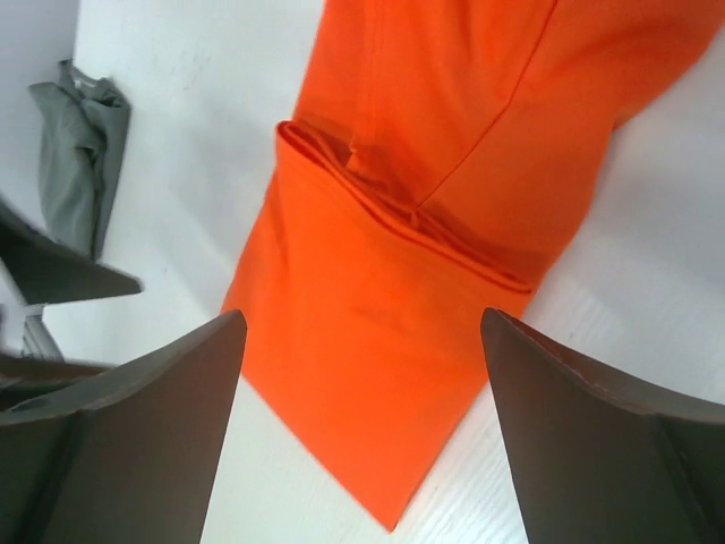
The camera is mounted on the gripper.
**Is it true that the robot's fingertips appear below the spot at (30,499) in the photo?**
No.

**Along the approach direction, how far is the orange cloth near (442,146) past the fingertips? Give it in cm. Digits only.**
12.3

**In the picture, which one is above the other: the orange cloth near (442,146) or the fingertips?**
The orange cloth near (442,146).

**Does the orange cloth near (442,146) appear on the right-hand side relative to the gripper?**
Yes.

